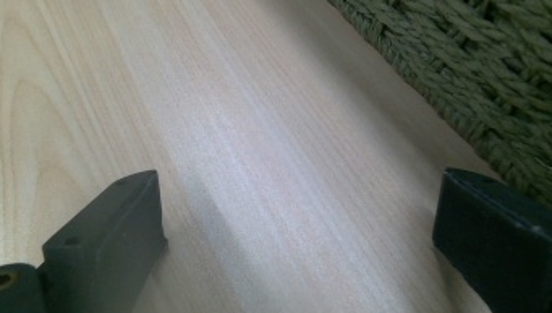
> Looking at this photo, what's the depth of the basket wall located at (522,78)?
9.2 cm
> I need to know if pixel (411,36) is closer than 20 cm to the camera.
yes
> Is pixel (115,219) less than 3 cm away from where the picture was taken?
no
> Camera-wise, pixel (70,195) or pixel (267,93), which is closer?
pixel (70,195)
> whether pixel (489,75) is farther from the viewer than pixel (60,107)
no
> What distance is pixel (376,224) from the camera at?
10.5 cm
